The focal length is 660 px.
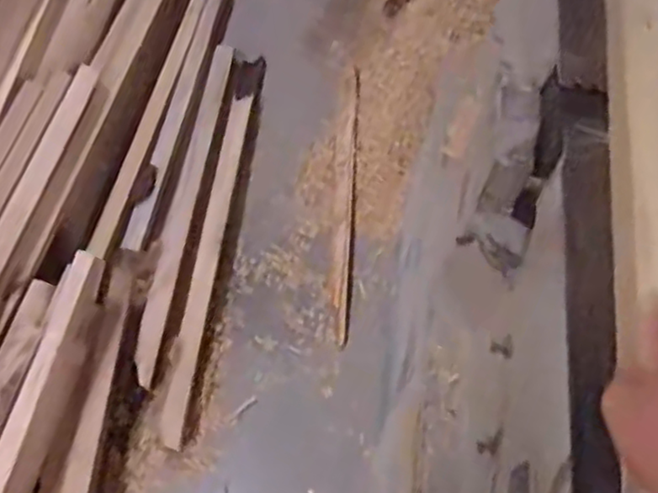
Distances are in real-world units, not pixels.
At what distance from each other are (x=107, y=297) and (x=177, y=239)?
194 mm

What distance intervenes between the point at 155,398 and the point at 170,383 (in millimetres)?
39

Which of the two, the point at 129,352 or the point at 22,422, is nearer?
the point at 22,422

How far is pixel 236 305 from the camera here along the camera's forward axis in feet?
4.436

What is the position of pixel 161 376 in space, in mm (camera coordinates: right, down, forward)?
(-319, 248, 1254)

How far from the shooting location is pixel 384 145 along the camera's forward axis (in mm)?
1536

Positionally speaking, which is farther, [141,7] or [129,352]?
[141,7]

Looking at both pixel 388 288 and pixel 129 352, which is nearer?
pixel 129 352

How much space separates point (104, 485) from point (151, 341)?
27.1 centimetres

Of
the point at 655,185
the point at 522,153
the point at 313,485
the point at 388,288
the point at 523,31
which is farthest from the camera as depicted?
the point at 388,288

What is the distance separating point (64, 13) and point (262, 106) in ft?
1.830

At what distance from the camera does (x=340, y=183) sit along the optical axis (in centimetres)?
151.6

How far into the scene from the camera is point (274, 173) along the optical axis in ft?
4.993

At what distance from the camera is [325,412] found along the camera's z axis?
4.165 feet

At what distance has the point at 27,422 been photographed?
109.5cm

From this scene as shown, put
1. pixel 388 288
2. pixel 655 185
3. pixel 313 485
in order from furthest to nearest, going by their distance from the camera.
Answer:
pixel 388 288 → pixel 313 485 → pixel 655 185

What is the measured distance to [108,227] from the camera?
4.555ft

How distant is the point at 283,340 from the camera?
1.338m

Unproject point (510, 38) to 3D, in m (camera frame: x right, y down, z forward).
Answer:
(0.254, -0.292, 0.920)

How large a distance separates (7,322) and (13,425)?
19.5 cm

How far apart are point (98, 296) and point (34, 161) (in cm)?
32.4

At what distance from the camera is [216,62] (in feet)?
5.392

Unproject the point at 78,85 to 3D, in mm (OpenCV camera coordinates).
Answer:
(-545, -351, 1430)
